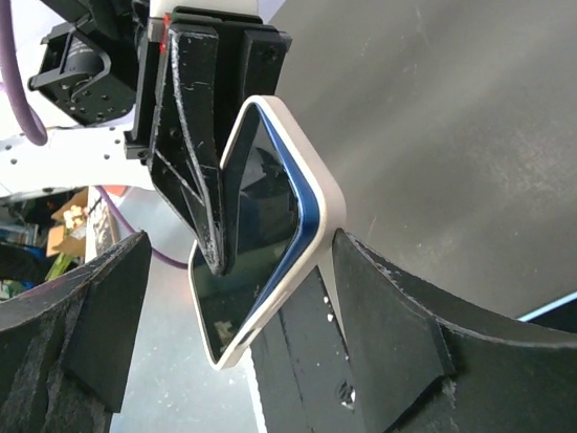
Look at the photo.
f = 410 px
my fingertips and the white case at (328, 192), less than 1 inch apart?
nope
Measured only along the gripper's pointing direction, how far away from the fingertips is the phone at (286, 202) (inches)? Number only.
0.5
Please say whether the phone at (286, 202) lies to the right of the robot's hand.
yep
